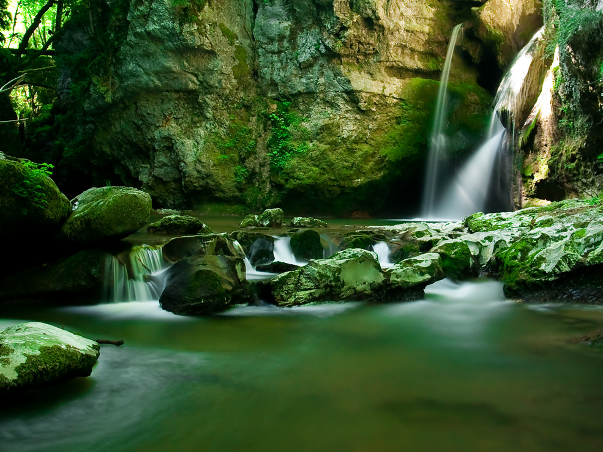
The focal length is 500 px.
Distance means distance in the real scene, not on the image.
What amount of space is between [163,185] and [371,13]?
27.2 feet

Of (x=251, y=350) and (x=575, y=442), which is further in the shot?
(x=251, y=350)

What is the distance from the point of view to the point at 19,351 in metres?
3.39

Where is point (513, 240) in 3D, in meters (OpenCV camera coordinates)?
(3.16, 0.22, 7.27)

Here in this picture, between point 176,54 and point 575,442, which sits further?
point 176,54

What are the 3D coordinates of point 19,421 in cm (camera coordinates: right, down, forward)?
(-165, 115, 302)

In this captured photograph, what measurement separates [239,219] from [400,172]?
5.30 m

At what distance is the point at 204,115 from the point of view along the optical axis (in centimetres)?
1599

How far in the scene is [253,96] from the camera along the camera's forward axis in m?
16.2

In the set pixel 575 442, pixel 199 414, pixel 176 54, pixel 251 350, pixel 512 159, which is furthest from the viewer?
pixel 176 54

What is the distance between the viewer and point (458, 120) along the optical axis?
604 inches

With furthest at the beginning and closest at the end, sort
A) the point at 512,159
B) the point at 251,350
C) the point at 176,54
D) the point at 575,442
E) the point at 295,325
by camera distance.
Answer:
1. the point at 176,54
2. the point at 512,159
3. the point at 295,325
4. the point at 251,350
5. the point at 575,442

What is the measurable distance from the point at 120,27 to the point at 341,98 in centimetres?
711

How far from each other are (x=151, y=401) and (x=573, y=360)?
3.16 meters

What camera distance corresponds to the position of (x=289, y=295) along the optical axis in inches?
237

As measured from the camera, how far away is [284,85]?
51.7 ft

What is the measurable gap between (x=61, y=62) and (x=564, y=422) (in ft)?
68.0

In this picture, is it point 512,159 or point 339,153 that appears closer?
point 512,159

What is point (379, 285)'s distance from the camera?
6.18m

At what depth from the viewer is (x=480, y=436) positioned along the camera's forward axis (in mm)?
2690

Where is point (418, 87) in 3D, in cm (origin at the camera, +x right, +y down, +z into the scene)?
(371, -438, 1569)

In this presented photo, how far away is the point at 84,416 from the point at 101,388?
0.45 metres

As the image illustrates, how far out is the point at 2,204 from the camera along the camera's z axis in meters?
5.41
